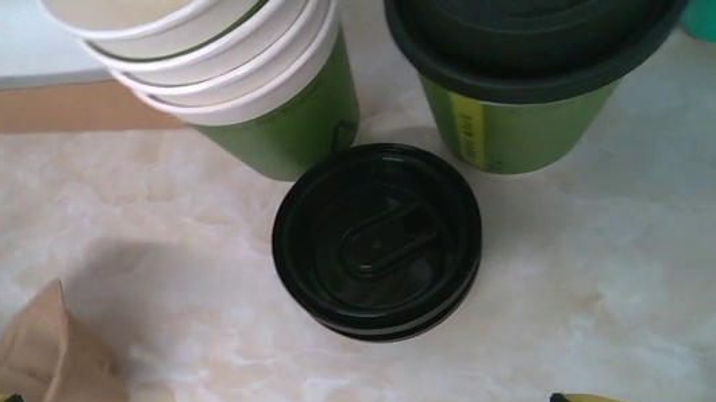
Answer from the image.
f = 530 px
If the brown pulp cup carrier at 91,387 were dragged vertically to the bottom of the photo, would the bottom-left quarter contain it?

yes

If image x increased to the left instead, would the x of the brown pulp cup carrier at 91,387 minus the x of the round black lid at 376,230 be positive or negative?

positive

